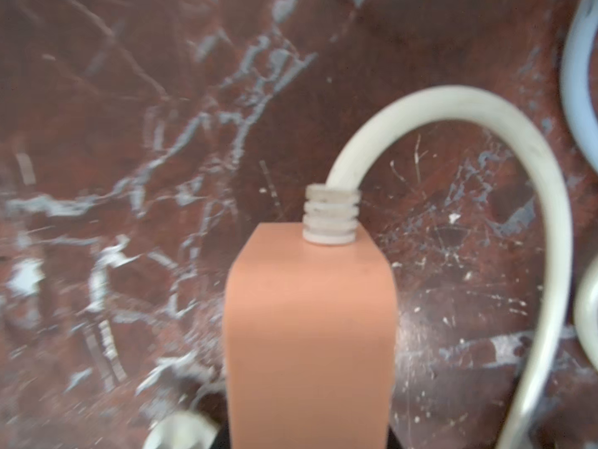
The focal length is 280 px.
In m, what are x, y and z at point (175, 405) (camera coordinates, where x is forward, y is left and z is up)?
(0.147, 0.066, -0.090)

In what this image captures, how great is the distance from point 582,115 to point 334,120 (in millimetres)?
91

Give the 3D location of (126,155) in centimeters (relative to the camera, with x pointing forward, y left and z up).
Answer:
(13.0, 7.8, 2.9)

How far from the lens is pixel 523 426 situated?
0.414ft

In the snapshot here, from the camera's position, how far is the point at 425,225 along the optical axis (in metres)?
0.12

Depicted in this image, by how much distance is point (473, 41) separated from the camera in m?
0.11

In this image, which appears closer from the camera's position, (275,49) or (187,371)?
(275,49)

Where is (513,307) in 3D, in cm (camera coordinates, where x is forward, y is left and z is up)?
(12.1, -9.4, -3.4)

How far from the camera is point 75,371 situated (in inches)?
5.91

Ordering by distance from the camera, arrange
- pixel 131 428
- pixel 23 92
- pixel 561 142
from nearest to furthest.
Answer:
pixel 561 142, pixel 23 92, pixel 131 428

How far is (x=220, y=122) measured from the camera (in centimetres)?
12.3

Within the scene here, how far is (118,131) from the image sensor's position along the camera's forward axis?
0.422 feet

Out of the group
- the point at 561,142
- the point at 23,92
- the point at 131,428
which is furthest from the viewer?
the point at 131,428

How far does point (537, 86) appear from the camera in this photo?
0.11m

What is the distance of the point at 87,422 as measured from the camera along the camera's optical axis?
155mm

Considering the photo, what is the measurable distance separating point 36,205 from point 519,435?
0.25 metres

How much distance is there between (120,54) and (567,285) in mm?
209

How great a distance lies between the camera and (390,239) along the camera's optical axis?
122 millimetres

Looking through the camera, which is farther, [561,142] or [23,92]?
[23,92]

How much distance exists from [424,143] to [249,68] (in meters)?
0.08

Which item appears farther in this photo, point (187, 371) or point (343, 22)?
point (187, 371)

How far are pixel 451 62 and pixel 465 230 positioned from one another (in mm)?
62
